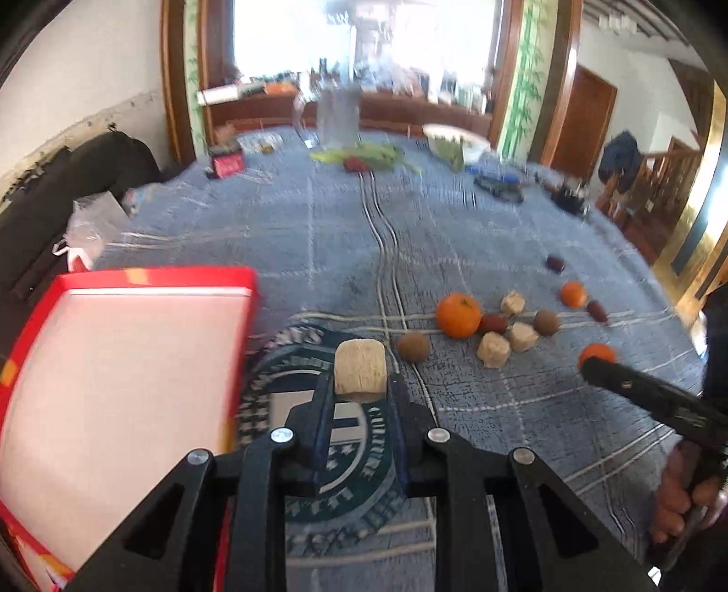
Q: From where this photo was taken, how far away is point 445,541?
A: 0.045 m.
Q: Check which of point 147,344 and point 319,162 is farther from the camera.
A: Point 319,162.
Q: Is point 516,322 out past 0.09 m from the camera?
A: Yes.
Q: Along the viewing direction, how far away is point 220,408?
A: 0.150 m.
